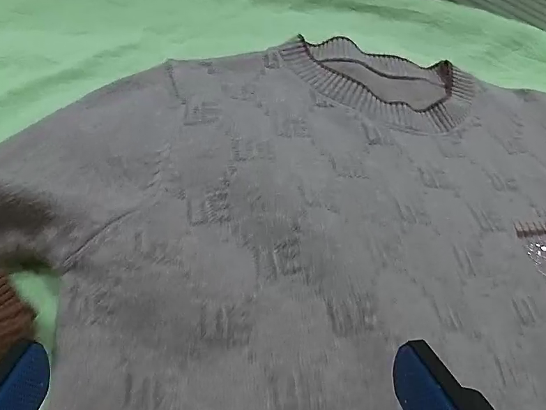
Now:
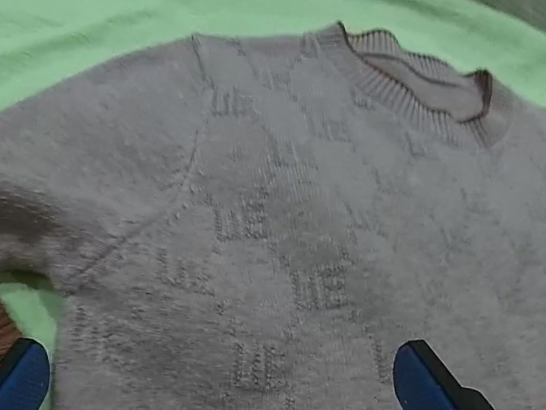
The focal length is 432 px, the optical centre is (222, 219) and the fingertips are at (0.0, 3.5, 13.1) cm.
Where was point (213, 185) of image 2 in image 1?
[186, 182]
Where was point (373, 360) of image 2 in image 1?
[326, 315]
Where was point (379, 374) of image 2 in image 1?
[333, 328]
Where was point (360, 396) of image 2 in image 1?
[315, 345]
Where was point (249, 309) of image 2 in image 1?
[215, 276]
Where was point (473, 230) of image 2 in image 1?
[430, 203]
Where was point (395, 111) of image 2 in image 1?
[353, 106]
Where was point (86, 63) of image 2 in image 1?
[79, 93]
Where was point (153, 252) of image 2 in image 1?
[131, 233]
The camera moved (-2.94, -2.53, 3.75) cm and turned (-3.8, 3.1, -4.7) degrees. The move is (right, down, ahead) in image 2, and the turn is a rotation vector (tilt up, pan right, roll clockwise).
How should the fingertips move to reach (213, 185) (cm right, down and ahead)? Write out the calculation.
Match in image 1: (186, 182)
Lens distortion: small
Corrected for the turn = (186, 182) rotated by (3.8, -3.1, 4.7) degrees = (166, 149)
Disparity in x = 166 - 213 = -47 px
Pixels from centre = 166 - 222 = -56 px
Depth = (focal length * move right - pixels from centre * move ahead) / disparity = (432 * (-2.94) - (-56) * 3.75) / (-47) = (-1270.08 - (-210)) / (-47) = -1060.08 / (-47) = 22.6 cm
Right of the camera = (x - centre x) * depth / focal length = (213 - 222) * 22.6 / 432 = -0.5 cm
Down from the camera = (y - centre y) * depth / focal length = (185 - 219) * 22.6 / 432 = -1.8 cm
From the fingertips = (right, down, depth) - fingertips = (-0.5, -1.8, 22.6) - (0.0, 3.5, 13.1) = (-0.5, -5.3, 9.5) cm
Between the fingers? no
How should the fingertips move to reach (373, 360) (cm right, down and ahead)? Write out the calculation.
Match in image 1: (326, 315)
Lens distortion: too large to triangulate
Depth: about 17.6 cm
Right of the camera: about 6.7 cm
Down from the camera: about 6.2 cm
From the fingertips = (right, down, depth) - fingertips = (6.7, 6.2, 17.6) - (0.0, 3.5, 13.1) = (6.7, 2.7, 4.5) cm
Between the fingers? no
